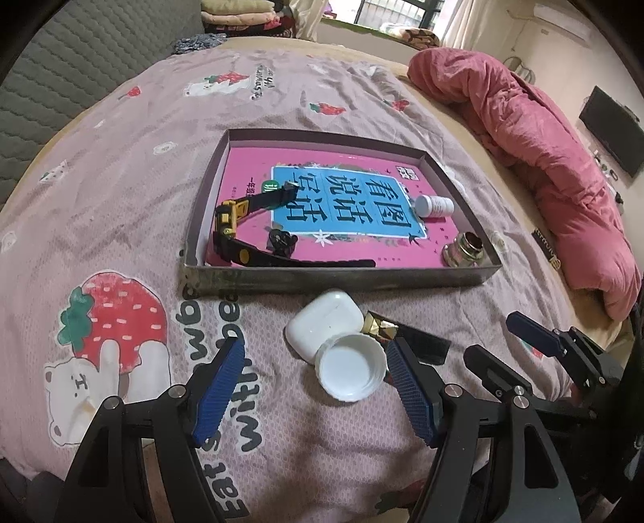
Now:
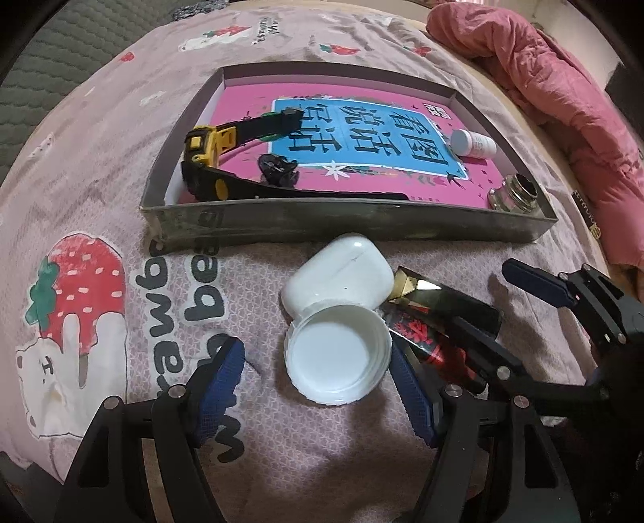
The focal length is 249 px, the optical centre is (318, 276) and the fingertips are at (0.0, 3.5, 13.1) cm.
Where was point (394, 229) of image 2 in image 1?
[364, 284]
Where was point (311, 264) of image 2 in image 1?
[305, 311]
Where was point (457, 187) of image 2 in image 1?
[417, 246]
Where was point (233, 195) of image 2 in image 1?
[254, 262]
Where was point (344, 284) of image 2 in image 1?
[329, 324]
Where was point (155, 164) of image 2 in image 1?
[189, 227]
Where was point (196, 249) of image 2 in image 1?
[220, 296]
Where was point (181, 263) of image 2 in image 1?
[211, 307]
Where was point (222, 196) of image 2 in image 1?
[244, 260]
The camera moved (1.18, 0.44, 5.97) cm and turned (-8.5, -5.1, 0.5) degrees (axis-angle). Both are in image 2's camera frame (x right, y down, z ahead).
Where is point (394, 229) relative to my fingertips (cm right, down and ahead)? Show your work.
Same point in image 1: (364, 284)
Lens distortion: too large to triangulate
Depth ≈ 13.6 cm
Right of the camera ≈ 4.4 cm
Down from the camera ≈ -2.7 cm
From the fingertips = (right, down, depth) − fingertips = (4.4, -2.7, 13.6) − (0.0, 3.5, 13.1) = (4.4, -6.2, 0.5) cm
Would closing now pinch that exact spot? no
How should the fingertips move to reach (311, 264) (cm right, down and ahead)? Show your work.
Same point in image 1: (305, 311)
Lens distortion: too large to triangulate
Depth ≈ 12.6 cm
Right of the camera = (x − centre x) × depth ÷ focal length = (311 − 318) × 12.6 ÷ 249 = -0.4 cm
Down from the camera = (y − centre y) × depth ÷ focal length = (264 − 276) × 12.6 ÷ 249 = -0.6 cm
From the fingertips = (right, down, depth) − fingertips = (-0.4, -0.6, 12.6) − (0.0, 3.5, 13.1) = (-0.4, -4.1, -0.5) cm
Would closing now pinch that exact spot? no
